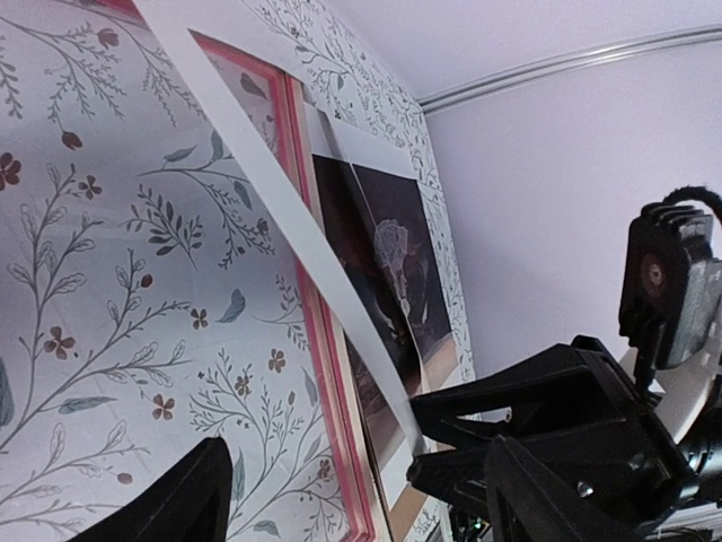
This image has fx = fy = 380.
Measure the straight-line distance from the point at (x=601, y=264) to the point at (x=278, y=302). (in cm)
About 65.8 centimetres.
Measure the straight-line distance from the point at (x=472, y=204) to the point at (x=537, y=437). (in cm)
About 71.2 centimetres.
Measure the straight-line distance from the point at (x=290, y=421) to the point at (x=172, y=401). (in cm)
About 9.7 centimetres.
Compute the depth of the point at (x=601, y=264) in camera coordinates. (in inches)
About 25.5 inches.
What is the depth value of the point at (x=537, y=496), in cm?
About 6.4 centimetres.
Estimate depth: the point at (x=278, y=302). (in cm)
About 26.4 centimetres.
